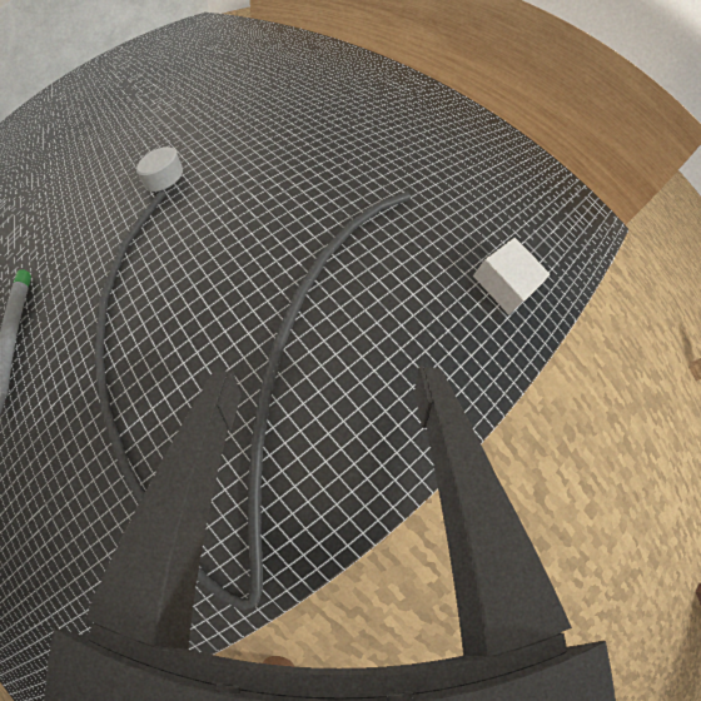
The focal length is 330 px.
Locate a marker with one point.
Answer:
(11,329)

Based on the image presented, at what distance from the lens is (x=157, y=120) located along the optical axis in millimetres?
254

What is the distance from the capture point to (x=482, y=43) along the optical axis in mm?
325

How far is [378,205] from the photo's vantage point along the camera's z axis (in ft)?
0.689

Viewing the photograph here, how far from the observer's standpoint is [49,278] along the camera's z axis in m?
0.181

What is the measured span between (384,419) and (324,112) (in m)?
0.290

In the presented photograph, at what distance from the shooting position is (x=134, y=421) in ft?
0.508

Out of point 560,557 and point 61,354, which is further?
point 560,557

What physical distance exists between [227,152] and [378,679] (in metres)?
0.325

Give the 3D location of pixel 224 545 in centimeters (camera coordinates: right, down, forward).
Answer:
(-6.4, 9.9, 13.8)

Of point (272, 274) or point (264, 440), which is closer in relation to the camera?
point (264, 440)

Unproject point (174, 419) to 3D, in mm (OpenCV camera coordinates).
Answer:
(-96, 38, 158)

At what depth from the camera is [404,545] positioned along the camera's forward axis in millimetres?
713

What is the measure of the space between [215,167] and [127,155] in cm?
12.0

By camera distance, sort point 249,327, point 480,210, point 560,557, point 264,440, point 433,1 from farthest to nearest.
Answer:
point 560,557, point 433,1, point 480,210, point 249,327, point 264,440

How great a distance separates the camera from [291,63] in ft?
1.020

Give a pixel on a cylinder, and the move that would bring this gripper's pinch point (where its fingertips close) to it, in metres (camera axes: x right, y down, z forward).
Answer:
(159, 169), offset (-0.137, -0.151, 0.070)

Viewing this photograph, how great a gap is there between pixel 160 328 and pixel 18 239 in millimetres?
242

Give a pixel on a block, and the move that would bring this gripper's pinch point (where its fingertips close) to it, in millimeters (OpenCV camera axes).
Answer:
(511, 274), offset (109, -59, 57)

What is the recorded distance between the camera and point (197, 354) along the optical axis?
17.1cm
